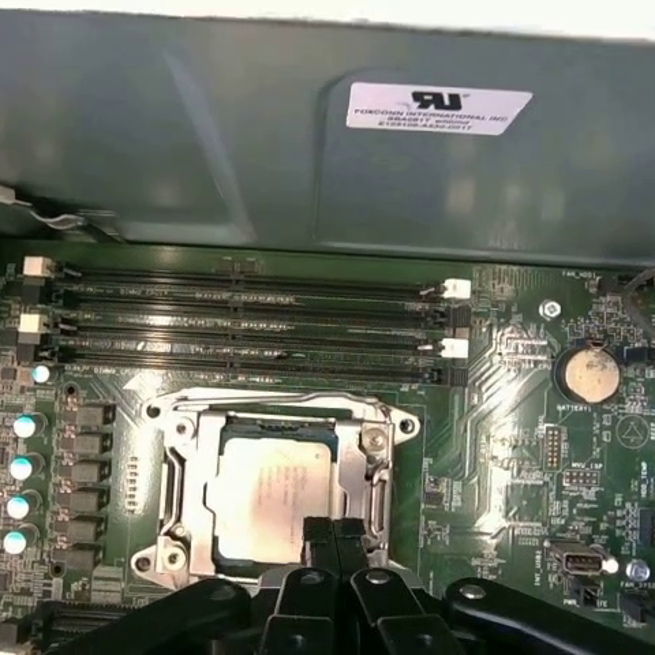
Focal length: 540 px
- If a pan meant to centre the round coin battery @ <587, 370> went the wrong way, which edge of the view would the round coin battery @ <587, 370> drift toward, left or right?
A: right
B: left
- A: right
- After a pan to centre the round coin battery @ <587, 370> that stops halfway, on which side of centre does the round coin battery @ <587, 370> remain, right or left?
A: right
B: left
- A: right
